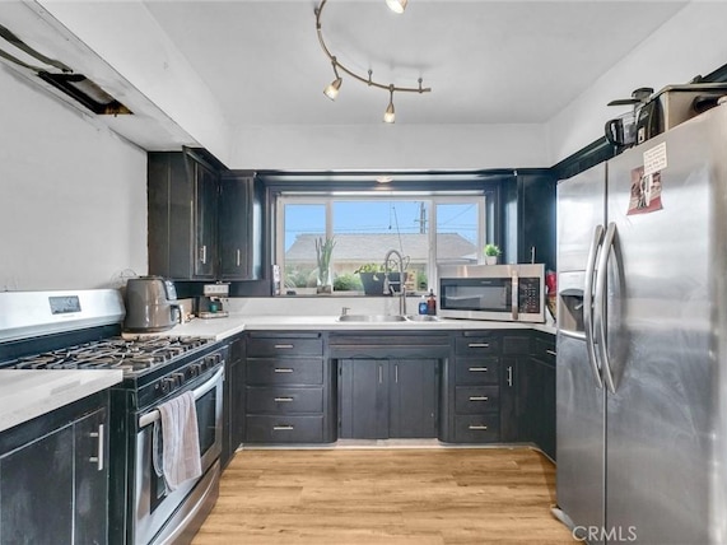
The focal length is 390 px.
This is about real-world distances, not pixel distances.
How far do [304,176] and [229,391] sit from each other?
6.09ft

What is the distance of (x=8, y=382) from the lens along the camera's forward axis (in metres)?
1.13

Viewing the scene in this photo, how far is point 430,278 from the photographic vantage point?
3.66m

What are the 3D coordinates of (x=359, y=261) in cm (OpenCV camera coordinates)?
(-4, -10, 364)

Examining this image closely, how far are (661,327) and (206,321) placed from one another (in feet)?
8.90

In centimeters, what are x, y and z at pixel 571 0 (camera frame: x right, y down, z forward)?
(96, -126, 182)

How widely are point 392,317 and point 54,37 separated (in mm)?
2730

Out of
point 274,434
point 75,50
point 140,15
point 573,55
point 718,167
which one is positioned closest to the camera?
point 718,167

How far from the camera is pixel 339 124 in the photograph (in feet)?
10.6

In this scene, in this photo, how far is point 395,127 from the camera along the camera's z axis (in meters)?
3.26

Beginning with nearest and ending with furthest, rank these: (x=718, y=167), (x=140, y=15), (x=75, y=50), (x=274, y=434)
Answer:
1. (x=718, y=167)
2. (x=75, y=50)
3. (x=140, y=15)
4. (x=274, y=434)

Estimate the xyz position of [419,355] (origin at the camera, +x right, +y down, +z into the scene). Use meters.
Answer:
(0.41, 0.62, 2.87)

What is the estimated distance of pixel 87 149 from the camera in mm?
2023

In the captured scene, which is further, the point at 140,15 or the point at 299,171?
the point at 299,171

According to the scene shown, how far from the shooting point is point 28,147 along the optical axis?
1.64 m

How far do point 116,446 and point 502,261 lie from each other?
311cm

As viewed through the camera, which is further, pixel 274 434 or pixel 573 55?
pixel 274 434

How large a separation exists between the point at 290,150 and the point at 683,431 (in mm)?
2986

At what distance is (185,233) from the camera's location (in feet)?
8.66

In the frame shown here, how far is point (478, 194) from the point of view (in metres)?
3.65

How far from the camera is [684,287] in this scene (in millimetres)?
1215

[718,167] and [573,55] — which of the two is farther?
[573,55]

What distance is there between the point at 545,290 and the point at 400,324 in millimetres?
1063
